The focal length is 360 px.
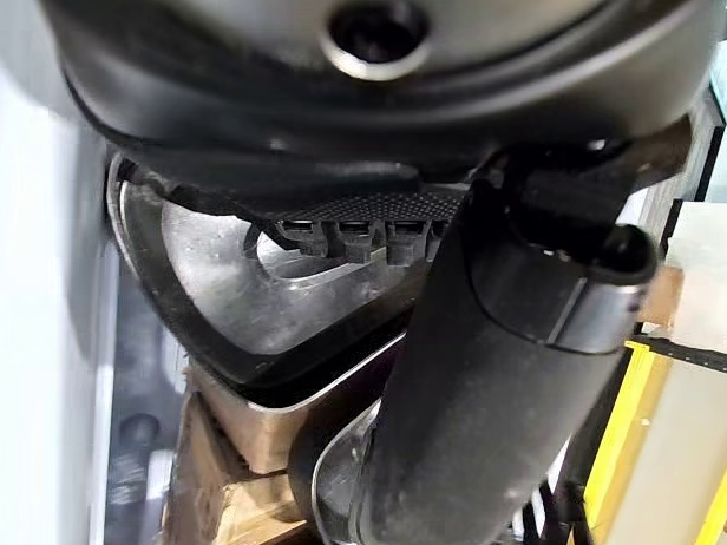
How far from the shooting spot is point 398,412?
69mm

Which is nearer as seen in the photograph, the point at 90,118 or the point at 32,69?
the point at 90,118

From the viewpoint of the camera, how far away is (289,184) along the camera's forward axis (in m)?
0.065

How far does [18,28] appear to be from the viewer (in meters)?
0.077

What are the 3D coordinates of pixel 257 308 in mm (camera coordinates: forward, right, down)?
(234, -68, 24)

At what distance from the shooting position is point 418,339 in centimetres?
6.5

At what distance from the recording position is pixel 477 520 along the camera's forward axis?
6.8cm

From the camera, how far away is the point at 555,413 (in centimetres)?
5.8

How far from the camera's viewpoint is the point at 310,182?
0.065 meters

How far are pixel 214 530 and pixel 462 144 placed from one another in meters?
0.297

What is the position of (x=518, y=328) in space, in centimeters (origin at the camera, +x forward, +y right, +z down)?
(5.2, 2.4, 0.9)

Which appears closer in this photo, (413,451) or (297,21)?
(297,21)

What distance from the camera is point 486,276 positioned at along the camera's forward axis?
0.177 feet

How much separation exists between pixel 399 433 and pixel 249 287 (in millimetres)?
182

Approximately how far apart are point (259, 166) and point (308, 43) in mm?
22

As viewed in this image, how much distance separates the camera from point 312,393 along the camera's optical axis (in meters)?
0.215

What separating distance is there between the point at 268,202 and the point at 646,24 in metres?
0.070

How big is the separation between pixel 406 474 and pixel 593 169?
2.51 inches

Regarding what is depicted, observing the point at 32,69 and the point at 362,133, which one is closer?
the point at 362,133

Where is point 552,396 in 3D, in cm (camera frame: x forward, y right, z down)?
(5.6, 3.1, 2.1)

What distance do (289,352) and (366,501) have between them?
167 mm
